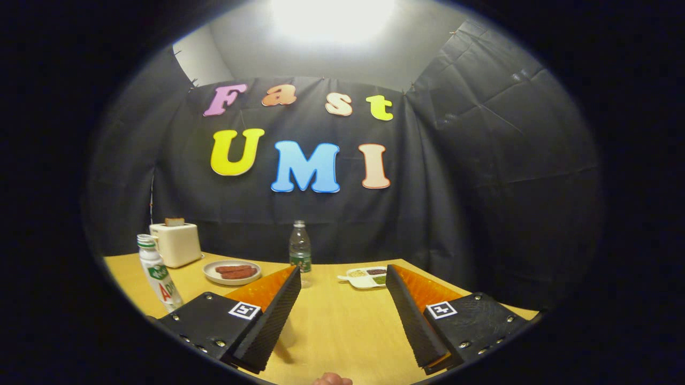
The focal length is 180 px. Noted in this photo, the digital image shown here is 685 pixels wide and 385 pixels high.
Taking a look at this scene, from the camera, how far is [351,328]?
0.243 m

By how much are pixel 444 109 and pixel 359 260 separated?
3.471 feet

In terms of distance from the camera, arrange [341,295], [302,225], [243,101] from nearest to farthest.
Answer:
[341,295]
[302,225]
[243,101]

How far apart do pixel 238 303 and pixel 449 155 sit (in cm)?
100.5

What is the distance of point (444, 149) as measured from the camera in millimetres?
823

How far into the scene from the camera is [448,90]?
68.7cm

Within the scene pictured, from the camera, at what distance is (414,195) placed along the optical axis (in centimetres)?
87.6

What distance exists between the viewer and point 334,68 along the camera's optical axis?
951mm

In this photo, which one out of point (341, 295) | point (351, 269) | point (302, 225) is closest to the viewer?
point (341, 295)

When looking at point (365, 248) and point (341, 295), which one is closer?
point (341, 295)

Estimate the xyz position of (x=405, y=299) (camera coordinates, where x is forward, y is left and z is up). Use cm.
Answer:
(8.8, -3.6, -7.1)

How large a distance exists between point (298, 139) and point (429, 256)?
99.4cm

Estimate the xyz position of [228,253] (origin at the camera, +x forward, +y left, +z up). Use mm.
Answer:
(701, 600, -313)

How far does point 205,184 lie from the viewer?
70.3 centimetres

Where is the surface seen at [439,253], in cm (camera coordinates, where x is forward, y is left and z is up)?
(79.5, -48.2, -32.9)

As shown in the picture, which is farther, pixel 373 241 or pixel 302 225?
pixel 373 241

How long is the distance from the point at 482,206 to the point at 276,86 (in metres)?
1.423

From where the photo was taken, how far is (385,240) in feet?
2.808

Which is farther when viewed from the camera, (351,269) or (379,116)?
(379,116)

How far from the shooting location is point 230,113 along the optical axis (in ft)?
2.516

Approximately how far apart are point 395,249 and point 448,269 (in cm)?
32.6

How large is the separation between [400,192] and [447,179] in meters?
0.272

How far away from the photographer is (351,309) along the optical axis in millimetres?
317
